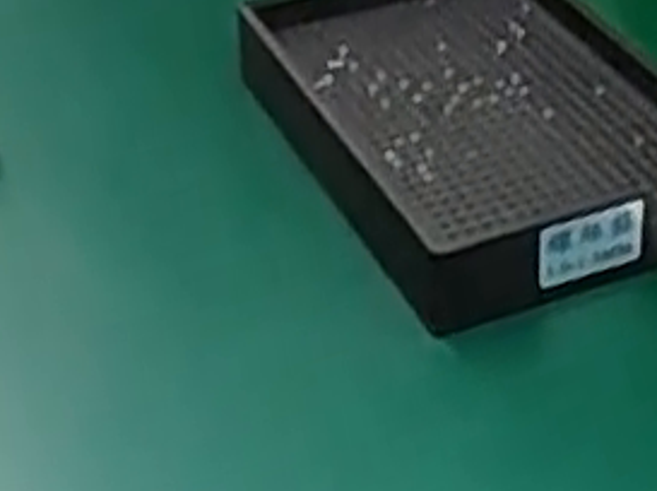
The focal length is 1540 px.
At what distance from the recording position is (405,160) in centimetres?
39.2

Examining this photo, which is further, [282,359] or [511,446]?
[282,359]

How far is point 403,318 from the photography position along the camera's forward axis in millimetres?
365

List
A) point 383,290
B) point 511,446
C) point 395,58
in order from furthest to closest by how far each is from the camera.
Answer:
point 395,58 → point 383,290 → point 511,446

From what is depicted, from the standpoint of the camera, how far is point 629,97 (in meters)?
0.411

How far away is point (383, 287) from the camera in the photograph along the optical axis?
37.2 cm

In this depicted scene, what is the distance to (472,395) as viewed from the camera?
348mm

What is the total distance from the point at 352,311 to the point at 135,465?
0.064 metres

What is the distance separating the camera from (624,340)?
35.8cm

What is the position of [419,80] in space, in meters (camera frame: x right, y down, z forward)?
(0.025, -0.045, 0.421)

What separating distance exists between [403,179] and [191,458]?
0.089 metres

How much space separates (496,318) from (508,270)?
0.043 ft

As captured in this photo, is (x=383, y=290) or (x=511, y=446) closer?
(x=511, y=446)

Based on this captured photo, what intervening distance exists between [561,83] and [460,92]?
2.8 centimetres

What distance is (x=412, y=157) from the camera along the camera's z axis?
393 mm

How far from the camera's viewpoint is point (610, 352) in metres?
0.354

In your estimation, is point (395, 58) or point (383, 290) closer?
point (383, 290)

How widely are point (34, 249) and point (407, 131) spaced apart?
103 millimetres

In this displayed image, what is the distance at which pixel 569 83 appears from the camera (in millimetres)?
417

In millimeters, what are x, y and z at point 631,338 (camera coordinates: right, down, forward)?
(71, 22, 358)

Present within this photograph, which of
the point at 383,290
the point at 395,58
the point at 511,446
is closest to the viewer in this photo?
the point at 511,446

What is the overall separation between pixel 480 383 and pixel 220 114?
0.174 meters

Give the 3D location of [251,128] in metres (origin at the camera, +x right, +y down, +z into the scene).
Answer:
(-0.024, -0.036, 0.479)
